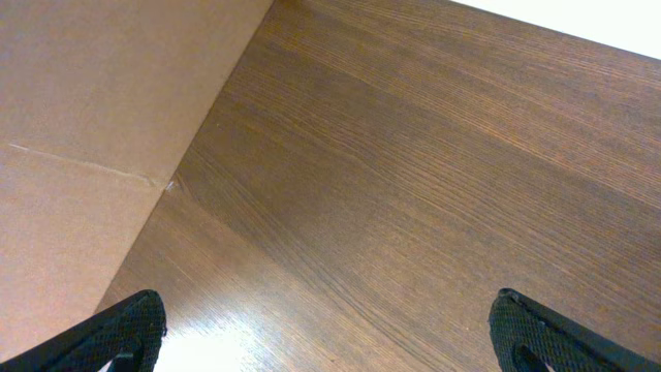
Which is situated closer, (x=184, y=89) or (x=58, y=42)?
(x=58, y=42)

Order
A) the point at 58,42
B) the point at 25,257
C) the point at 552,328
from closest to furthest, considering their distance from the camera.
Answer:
the point at 552,328
the point at 58,42
the point at 25,257

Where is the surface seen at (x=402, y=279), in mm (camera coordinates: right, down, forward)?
(84, 110, 400)

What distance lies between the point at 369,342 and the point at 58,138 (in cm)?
43.8

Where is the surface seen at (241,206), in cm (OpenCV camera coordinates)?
(-13.2, 2.8, 48.8)

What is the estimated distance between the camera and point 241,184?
1.624ft

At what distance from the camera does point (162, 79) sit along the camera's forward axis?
17.94 inches

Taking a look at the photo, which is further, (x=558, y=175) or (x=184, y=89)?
(x=184, y=89)

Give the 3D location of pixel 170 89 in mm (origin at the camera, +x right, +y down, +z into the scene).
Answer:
(-228, -138, 472)

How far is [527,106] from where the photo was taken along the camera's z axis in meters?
0.393

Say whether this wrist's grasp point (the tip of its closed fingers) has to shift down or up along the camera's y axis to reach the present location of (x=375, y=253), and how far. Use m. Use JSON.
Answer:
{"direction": "down", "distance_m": 0.049}

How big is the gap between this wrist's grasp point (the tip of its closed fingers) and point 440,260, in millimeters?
326

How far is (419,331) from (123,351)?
1.195 ft

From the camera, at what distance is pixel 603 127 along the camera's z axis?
1.196 feet

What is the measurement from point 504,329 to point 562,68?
41.3cm

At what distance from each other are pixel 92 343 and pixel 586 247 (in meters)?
0.425

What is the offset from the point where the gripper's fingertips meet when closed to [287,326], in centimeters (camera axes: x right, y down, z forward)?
(-5.6, 14.7, 33.9)

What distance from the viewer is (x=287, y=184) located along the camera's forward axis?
0.471 metres

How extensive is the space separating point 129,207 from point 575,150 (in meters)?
0.599

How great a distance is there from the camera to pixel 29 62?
0.338 metres

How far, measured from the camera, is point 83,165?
42.6 centimetres

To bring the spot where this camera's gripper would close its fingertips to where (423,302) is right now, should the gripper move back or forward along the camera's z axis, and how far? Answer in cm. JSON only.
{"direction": "forward", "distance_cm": 29.3}

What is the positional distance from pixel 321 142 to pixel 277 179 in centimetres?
8.2

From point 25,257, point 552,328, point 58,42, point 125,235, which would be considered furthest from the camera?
point 125,235

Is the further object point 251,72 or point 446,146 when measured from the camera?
point 251,72

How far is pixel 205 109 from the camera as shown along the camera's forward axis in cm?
53.2

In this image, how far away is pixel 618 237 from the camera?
34.3cm
